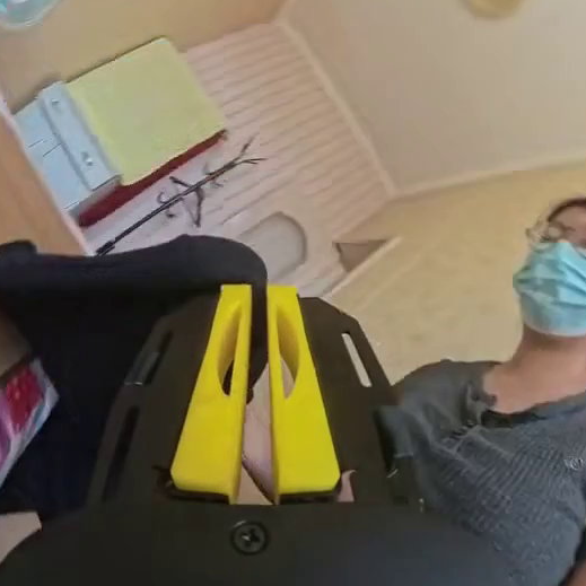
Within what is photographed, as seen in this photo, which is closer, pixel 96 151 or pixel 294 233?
pixel 96 151

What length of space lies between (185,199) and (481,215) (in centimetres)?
221.4

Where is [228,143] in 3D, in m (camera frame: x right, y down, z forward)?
(-0.562, -1.343, 2.653)

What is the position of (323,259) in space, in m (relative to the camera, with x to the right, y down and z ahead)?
(0.305, -0.333, 3.155)

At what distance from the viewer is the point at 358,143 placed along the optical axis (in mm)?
3260

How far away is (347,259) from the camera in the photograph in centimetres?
300.0

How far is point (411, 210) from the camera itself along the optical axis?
2.71m

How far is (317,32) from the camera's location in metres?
2.58

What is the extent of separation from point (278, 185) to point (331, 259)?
89.3 centimetres

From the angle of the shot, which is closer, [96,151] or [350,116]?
[96,151]

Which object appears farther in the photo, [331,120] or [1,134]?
[331,120]

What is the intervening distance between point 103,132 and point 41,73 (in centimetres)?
67.3

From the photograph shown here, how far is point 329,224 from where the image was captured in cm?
314.8

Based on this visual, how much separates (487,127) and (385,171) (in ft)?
4.59

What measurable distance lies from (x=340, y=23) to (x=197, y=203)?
2.18 meters

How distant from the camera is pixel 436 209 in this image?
2.39 m

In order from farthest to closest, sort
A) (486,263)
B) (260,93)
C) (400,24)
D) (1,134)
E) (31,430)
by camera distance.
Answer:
(260,93)
(400,24)
(486,263)
(1,134)
(31,430)

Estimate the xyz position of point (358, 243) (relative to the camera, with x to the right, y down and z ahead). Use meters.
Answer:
(0.578, -0.432, 2.760)

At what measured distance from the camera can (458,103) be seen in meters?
2.07

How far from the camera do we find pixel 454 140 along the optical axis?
2.35 metres

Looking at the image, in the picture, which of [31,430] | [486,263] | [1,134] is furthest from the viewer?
[486,263]

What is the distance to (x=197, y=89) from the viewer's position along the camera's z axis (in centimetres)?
217.3

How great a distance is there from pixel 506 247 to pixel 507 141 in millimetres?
1158
